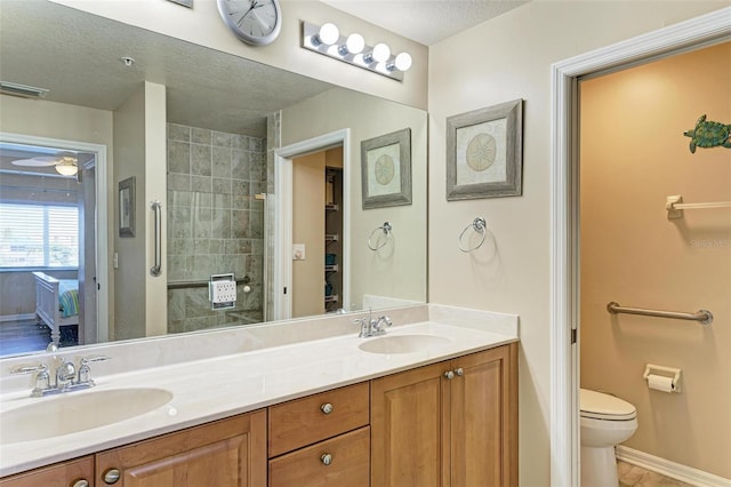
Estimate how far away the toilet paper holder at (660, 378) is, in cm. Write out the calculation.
Edge pixels: (643, 375), (680, 382)
Actual size ≈ 21.4 cm
Size in the image = √((680 - 643)² + (382 - 375)²) = 38 px
Focal length ≈ 430 px
Distance = focal length × actual size / size in the image = 430 × 21.4 / 38 = 242.2 cm
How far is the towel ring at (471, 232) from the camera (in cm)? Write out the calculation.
Edge pixels: (486, 222), (459, 249)
Actual size ≈ 19.2 cm
Size in the image = √((486 - 459)² + (249 - 222)²) = 38 px
Distance = focal length × actual size / size in the image = 430 × 19.2 / 38 = 217.3 cm
